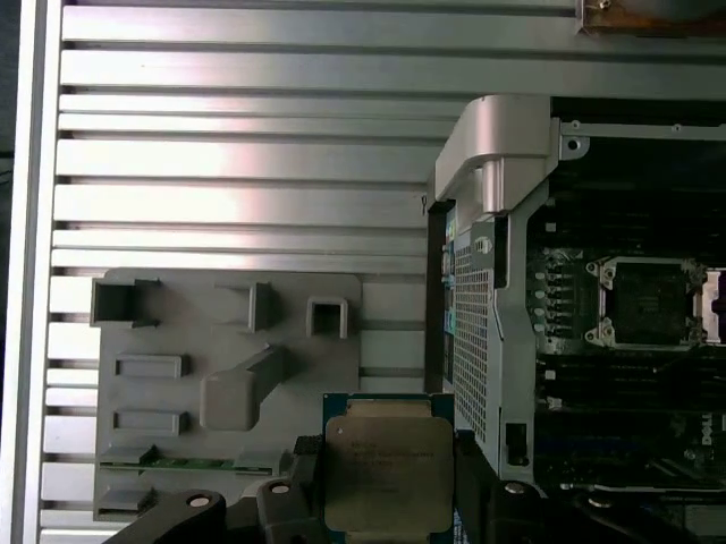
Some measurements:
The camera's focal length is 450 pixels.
Operator: Work out how far the cpu at (389, 474) is from pixel (293, 172). (in cm) Digits only.
Robot: 29.4
Operator: Let me know the depth of pixel (260, 144). (in cm) Digits only.
Robot: 39.0
Operator: Tell me the distance between pixel (260, 144) and pixel (697, 33). (in cm) Digits only.
Robot: 39.3
Operator: From pixel (138, 188), how far is pixel (352, 323), in cm? Digits only.
Robot: 21.9
Operator: Between the cpu at (389, 474) and pixel (697, 33), which is at greater depth?
Robot: pixel (697, 33)
Operator: distance pixel (584, 177) and pixel (253, 291)
(in cm) Digits only.
Robot: 26.6
